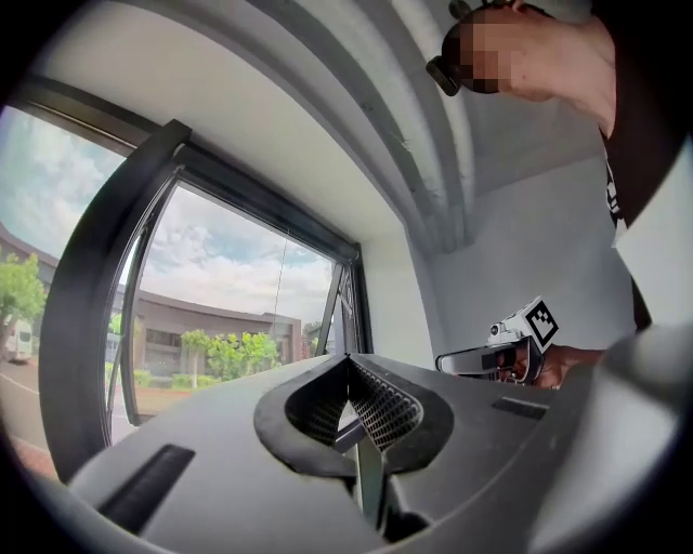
the spot at (x=487, y=287) or the spot at (x=205, y=188) in front: the spot at (x=205, y=188)
lens-to-spot at (x=248, y=247) distance: 49.7 cm
camera proximity the spot at (x=459, y=231) vs the spot at (x=409, y=325): the spot at (x=409, y=325)
camera-to-spot at (x=380, y=285) distance: 75.2 cm
